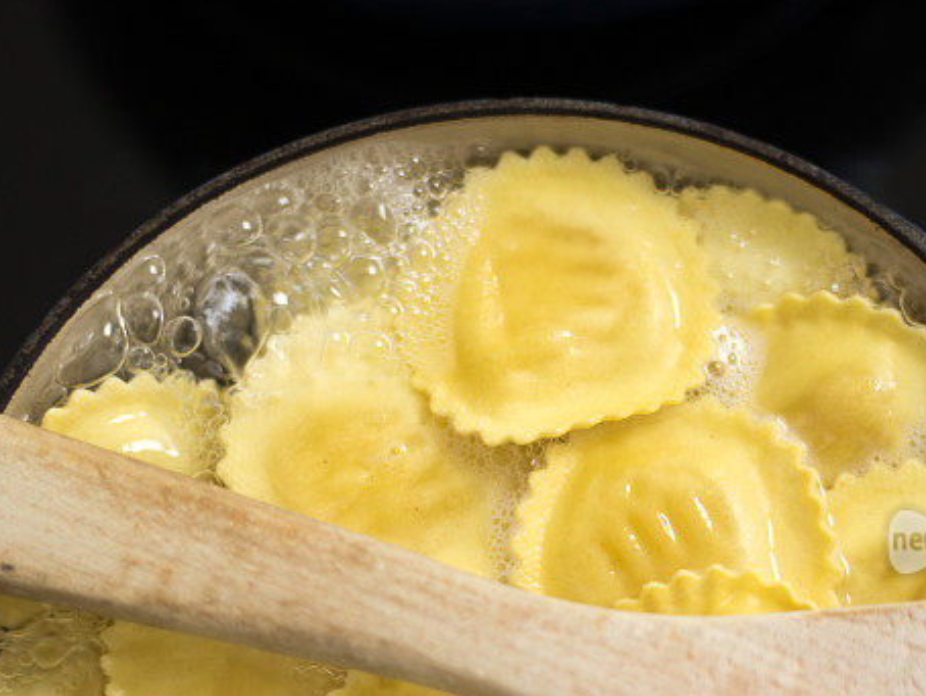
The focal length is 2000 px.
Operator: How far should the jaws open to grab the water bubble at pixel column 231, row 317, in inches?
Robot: 0.5 in or so.
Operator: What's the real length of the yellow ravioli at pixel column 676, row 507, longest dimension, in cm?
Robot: About 5.8 cm.
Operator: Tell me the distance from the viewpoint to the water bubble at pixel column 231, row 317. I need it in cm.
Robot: Approximately 39.9 cm.
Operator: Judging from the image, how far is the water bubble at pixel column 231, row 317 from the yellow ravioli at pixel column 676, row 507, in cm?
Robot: I'd say 9.7 cm.
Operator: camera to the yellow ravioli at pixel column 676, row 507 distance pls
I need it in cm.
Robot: Its depth is about 38.2 cm.
